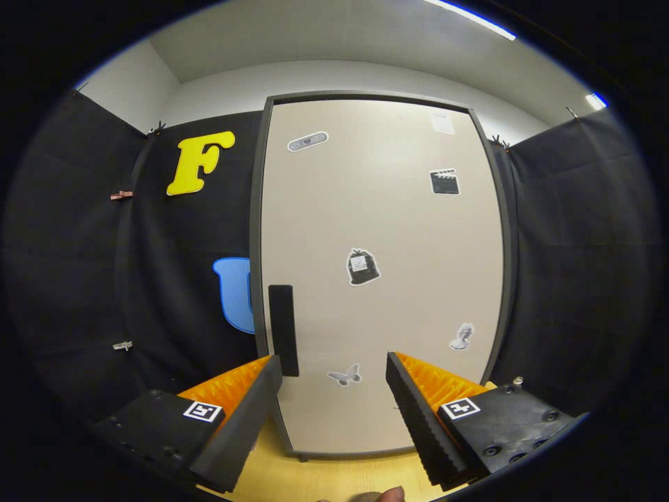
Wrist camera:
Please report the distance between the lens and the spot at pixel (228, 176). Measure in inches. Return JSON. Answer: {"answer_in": 28.6}
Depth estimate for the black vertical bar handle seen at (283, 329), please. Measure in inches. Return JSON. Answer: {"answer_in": 12.0}
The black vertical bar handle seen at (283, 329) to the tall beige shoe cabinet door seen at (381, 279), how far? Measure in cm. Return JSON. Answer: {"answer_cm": 16.1}
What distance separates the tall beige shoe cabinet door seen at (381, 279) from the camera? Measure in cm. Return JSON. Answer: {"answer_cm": 30.0}
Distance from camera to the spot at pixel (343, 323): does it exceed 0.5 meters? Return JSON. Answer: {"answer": false}
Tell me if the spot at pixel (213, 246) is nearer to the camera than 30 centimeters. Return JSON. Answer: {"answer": false}
